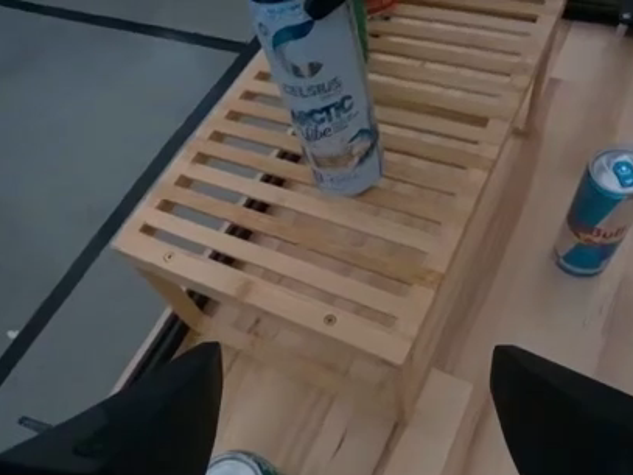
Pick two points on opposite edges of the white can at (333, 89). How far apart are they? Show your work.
True size ≈ 5.2 cm
Edge pixels: (285, 102), (366, 82)
Size in pixels = √((366 − 285)² + (102 − 82)²) = 83 px
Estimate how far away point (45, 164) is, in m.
2.07
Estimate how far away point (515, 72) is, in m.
0.42
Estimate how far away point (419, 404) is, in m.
0.47
